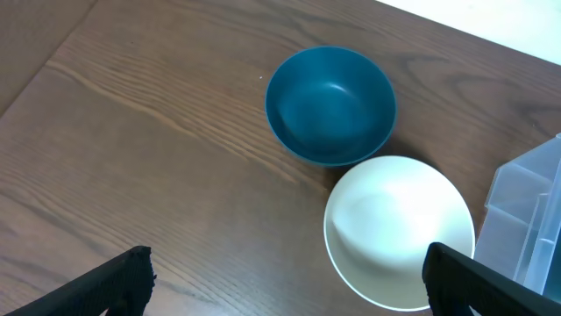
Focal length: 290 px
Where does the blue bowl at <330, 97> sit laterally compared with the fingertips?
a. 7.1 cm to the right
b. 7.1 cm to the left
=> a
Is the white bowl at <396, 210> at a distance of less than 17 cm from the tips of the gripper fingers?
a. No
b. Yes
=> a
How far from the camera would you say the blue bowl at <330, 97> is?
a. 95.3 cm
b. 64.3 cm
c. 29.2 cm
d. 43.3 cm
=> d
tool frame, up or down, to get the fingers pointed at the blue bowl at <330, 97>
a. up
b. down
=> b
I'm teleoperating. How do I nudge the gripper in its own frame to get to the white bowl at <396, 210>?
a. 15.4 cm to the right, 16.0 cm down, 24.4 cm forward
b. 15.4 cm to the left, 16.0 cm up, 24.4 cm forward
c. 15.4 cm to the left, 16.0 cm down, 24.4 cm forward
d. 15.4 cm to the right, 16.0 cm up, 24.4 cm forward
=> a
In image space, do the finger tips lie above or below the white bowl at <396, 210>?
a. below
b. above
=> a
